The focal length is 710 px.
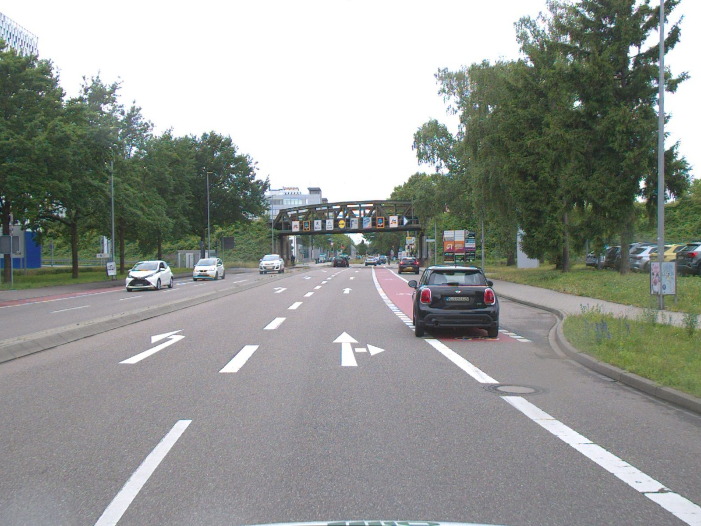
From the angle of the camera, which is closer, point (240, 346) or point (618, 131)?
point (240, 346)

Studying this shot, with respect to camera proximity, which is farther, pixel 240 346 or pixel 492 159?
pixel 492 159

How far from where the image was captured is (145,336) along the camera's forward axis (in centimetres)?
1388

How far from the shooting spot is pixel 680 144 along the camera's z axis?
90.3ft

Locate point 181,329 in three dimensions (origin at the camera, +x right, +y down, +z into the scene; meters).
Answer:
(-3.60, 1.35, 15.03)

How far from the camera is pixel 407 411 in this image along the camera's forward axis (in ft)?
23.6

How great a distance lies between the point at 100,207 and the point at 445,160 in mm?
30334

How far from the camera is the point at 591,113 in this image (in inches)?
1131

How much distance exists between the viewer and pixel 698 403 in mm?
7635

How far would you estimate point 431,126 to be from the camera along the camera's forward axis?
66.5 metres

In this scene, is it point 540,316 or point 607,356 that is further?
point 540,316

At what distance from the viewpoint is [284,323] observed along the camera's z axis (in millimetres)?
16548

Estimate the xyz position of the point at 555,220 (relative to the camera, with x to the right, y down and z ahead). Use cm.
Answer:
(1040, -206, 3589)

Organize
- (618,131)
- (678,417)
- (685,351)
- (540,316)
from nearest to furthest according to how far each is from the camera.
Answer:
(678,417) < (685,351) < (540,316) < (618,131)

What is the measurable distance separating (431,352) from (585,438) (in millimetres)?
5573

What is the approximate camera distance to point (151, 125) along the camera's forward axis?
203 ft

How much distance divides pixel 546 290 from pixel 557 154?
17.6ft

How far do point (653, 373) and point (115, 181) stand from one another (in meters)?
47.6

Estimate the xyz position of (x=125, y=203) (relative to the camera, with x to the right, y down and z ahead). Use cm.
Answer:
(-1629, -411, 5108)

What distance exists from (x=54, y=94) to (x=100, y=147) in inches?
182

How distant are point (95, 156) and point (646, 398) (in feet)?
142

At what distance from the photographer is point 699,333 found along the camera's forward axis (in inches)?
491

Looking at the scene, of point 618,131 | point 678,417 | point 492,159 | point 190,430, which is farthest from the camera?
point 492,159
